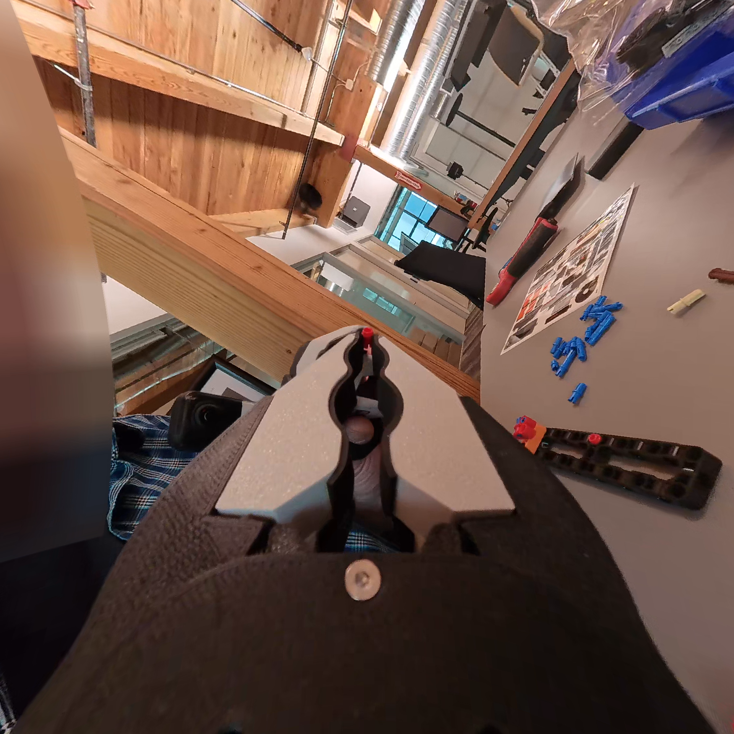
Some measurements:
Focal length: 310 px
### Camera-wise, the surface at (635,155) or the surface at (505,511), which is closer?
the surface at (505,511)

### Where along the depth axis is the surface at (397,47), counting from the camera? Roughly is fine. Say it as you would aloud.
three hundred fifty-three centimetres

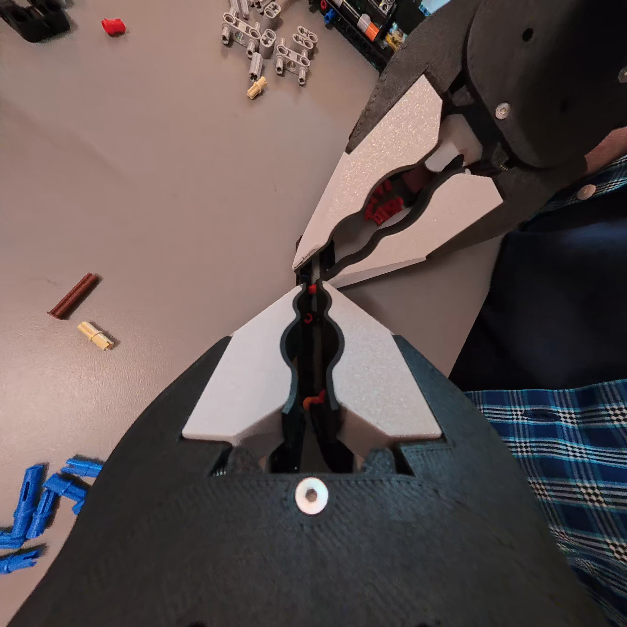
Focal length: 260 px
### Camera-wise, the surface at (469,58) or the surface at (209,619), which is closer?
the surface at (209,619)

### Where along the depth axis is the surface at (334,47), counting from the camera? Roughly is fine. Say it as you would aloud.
twenty centimetres

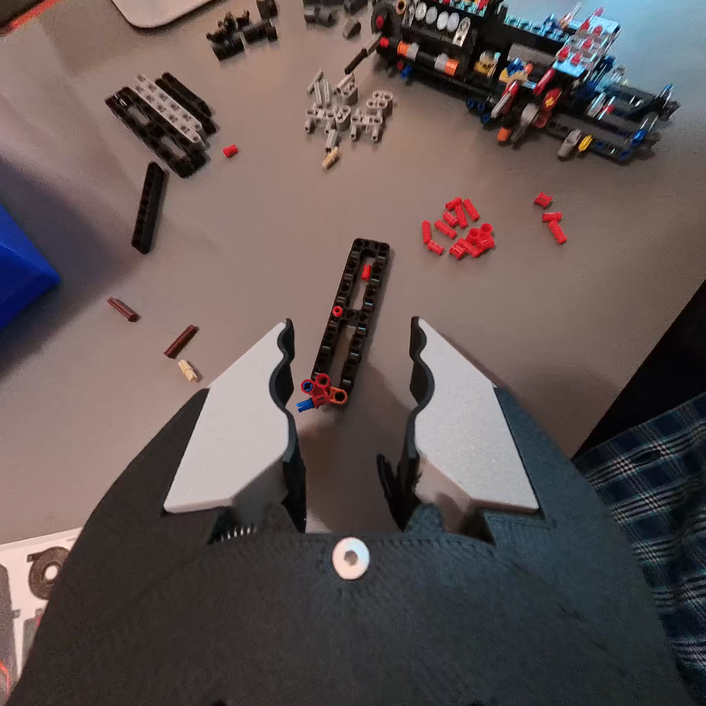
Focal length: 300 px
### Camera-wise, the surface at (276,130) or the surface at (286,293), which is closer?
the surface at (286,293)

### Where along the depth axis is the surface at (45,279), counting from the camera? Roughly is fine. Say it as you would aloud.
nineteen centimetres

